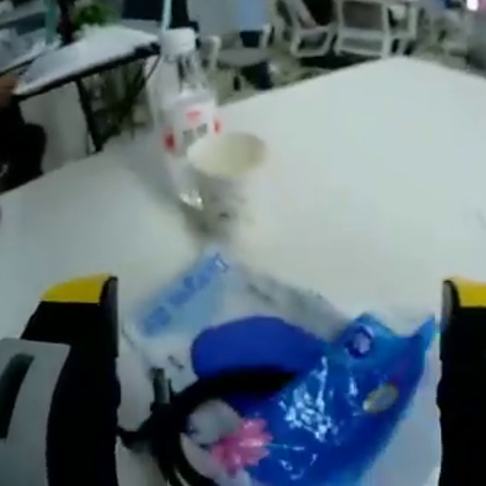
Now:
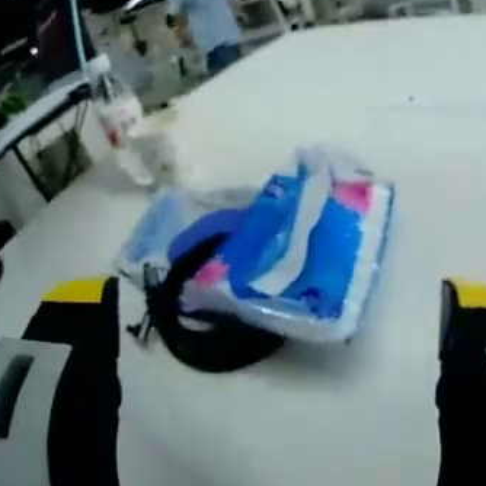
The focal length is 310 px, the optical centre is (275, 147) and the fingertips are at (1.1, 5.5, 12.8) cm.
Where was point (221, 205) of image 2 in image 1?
[280, 311]
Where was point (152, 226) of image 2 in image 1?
[182, 292]
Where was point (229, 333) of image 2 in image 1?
out of view
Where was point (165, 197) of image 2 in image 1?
[211, 257]
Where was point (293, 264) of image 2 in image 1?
out of view
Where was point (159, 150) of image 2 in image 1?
[221, 197]
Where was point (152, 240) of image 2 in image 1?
[176, 313]
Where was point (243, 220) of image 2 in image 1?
[306, 365]
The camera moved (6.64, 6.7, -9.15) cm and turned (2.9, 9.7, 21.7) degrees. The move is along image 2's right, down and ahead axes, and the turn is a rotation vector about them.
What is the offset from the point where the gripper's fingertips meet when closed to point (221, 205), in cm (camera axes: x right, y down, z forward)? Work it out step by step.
In image 1: (280, 311)
Lens distortion: too large to triangulate
Estimated depth ≈ 28.5 cm
Right of the camera ≈ -5.1 cm
Down from the camera ≈ 5.5 cm
Offset = (right, down, depth) − fingertips = (-5.1, 5.5, 28.5) − (1.1, 5.5, 12.8) = (-6.2, 0.0, 15.7) cm
Between the fingers? no
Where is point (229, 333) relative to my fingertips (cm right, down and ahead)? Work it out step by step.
In image 1: out of view, so can't triangulate
Estimated depth ≈ 16.3 cm
Right of the camera ≈ -2.9 cm
Down from the camera ≈ 11.4 cm
Offset = (right, down, depth) − fingertips = (-2.9, 11.4, 16.3) − (1.1, 5.5, 12.8) = (-4.0, 5.9, 3.5) cm
Between the fingers? no
